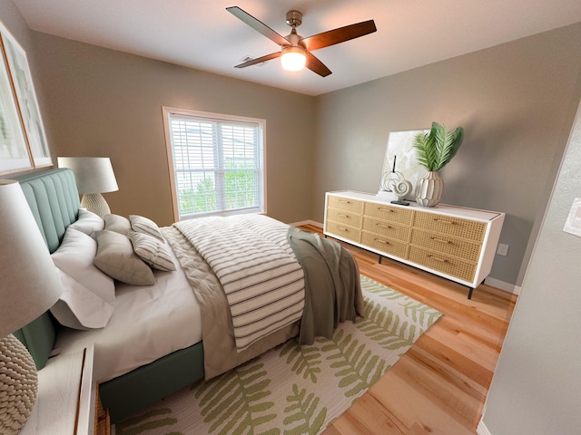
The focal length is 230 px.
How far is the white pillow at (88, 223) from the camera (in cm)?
161.1
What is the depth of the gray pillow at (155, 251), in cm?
139.6
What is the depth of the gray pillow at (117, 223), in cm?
170.1
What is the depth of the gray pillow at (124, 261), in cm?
124.4
